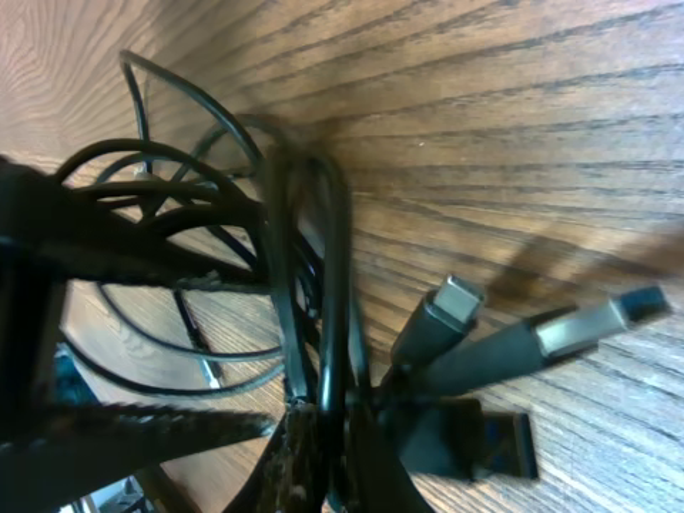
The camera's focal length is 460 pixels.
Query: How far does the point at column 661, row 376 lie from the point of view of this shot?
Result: The camera is 0.095 m from the point at column 661, row 376.
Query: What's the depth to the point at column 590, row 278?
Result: About 0.100 m from the camera.
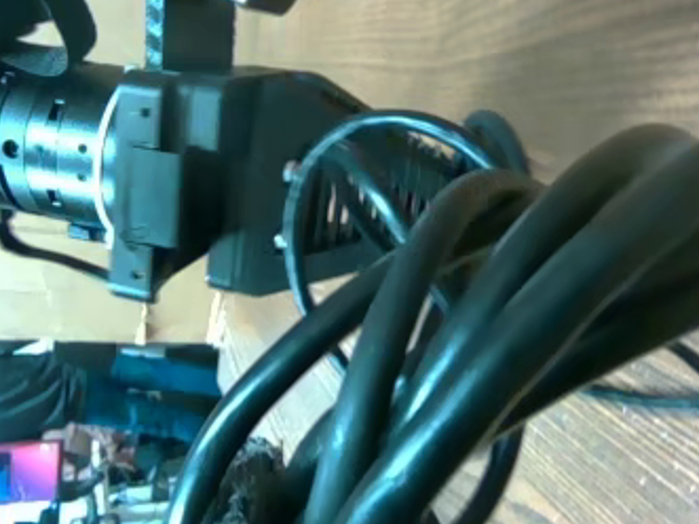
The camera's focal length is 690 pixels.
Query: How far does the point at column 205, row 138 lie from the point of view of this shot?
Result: The camera is 0.179 m from the point at column 205, row 138.
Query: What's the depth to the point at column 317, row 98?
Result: About 0.199 m from the camera.
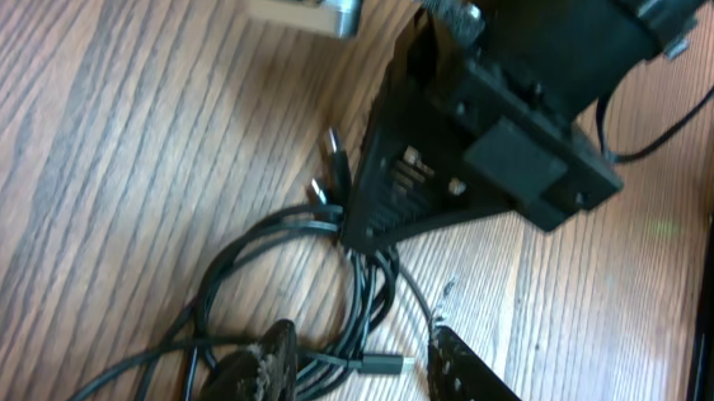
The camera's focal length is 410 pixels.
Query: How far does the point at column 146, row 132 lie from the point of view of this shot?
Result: The camera is 0.206 m from the point at column 146, row 132.
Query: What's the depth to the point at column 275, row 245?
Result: About 0.223 m from the camera.
